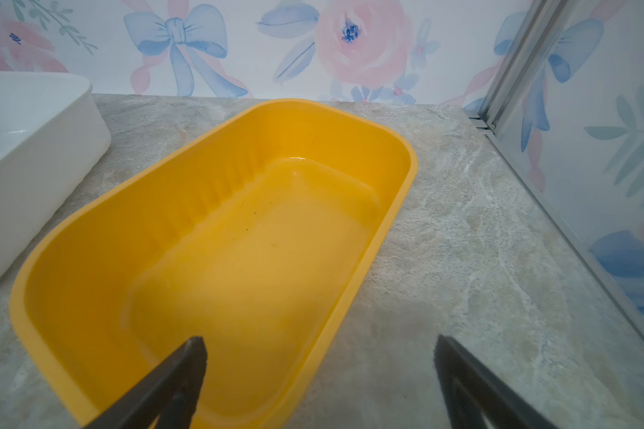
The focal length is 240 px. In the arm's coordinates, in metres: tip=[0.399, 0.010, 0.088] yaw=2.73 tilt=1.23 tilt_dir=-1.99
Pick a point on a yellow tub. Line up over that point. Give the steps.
Yellow tub: at (228, 248)
Spot straight below the gripper: (318, 358)
Gap right in the picture ≈ -0.074 m
Gap up in the picture ≈ 0.093 m
Picture right, in the arm's axes = (cos(yaw), sin(yaw)) = (cos(2.73), sin(2.73)) = (-0.916, 0.400)
Picture up, in the arm's axes = (-sin(yaw), cos(yaw)) = (-0.400, -0.916)
Move = gap right × picture right + gap up × picture up = -0.074 × (-0.916, 0.400) + 0.093 × (-0.400, -0.916) = (0.031, -0.115) m
New position = tip + move = (0.399, 0.010) + (0.031, -0.115) = (0.430, -0.105) m
Length of the move = √(0.031² + (-0.115)²) = 0.119 m
Lined up already (within 0.02 m)? 0.119 ≥ 0.02, so no
